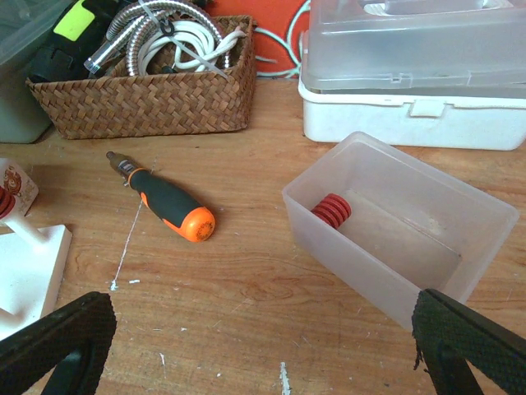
Please report the distance between the fingertips and the translucent plastic bin located at <422, 230>. Tell me briefly.
I'd put it at 10 in.
For the white base plate located at <31, 271>, what's the left/right correction for the gripper? Tell me briefly.
Just about 8 in to the left.
how far do I still have to push forward to be even with the red spring located at <333, 210>
Tell me briefly.
Around 7 in forward.
Which way must you shift to be aligned with the red spring located at <333, 210>: left or right? Tell me briefly.
Looks like right.
